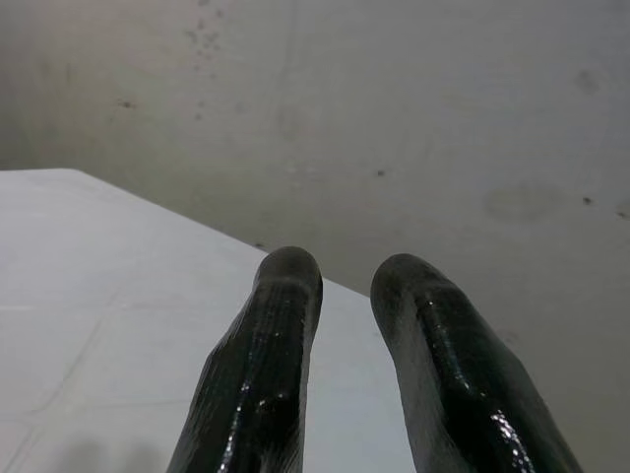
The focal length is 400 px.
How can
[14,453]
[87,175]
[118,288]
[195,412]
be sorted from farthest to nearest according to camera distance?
[87,175] → [118,288] → [14,453] → [195,412]

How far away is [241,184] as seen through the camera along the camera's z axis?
77.1 centimetres

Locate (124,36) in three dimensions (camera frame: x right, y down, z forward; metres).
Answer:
(-0.393, -0.398, 0.798)

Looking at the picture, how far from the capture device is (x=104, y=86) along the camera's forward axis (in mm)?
841

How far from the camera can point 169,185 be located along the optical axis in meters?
0.82

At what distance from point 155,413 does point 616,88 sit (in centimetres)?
49.7

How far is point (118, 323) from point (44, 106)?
89.6 centimetres

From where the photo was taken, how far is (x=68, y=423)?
0.23m

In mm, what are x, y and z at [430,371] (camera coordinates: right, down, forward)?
(18, 22, 65)

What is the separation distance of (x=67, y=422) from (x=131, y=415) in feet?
0.11

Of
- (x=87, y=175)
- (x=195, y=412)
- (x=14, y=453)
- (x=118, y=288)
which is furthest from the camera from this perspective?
(x=87, y=175)

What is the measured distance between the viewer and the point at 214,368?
62mm

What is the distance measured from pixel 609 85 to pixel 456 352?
462mm

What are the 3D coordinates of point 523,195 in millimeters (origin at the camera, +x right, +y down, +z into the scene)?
(234, -46, 461)

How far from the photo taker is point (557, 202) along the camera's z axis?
0.44m

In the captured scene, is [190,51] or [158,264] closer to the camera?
[158,264]

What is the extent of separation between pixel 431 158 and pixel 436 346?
0.48 meters

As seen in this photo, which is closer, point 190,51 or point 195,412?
point 195,412

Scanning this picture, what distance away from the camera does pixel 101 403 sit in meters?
0.25

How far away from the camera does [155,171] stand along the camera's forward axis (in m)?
0.83

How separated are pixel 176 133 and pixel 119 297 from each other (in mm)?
520

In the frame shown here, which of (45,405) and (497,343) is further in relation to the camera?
(45,405)

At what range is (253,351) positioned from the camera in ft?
0.20
